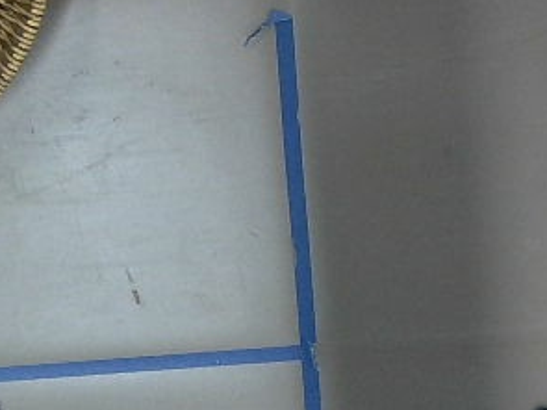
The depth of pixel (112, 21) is 0.461 metres.
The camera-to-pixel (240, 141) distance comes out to 0.484 metres.
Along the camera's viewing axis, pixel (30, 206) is 0.491 metres out.
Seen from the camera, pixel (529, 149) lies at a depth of 0.491 metres.
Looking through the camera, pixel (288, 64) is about 0.472 metres away.
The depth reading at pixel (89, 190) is 0.489 metres.
